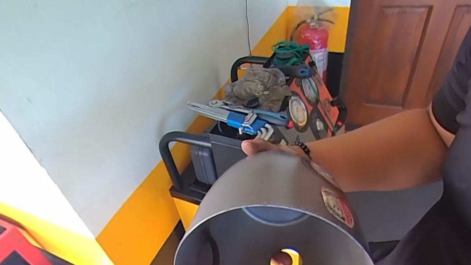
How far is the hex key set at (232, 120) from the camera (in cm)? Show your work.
Edges: (189, 108), (266, 122)
True size ≈ 16.3 cm
Size in pixels = √((266 − 189)² + (122 − 108)²) = 78 px
Focal length ≈ 300 px
Depth = focal length × true size ÷ size in pixels = 300 × 16.3 ÷ 78 = 62.7 cm
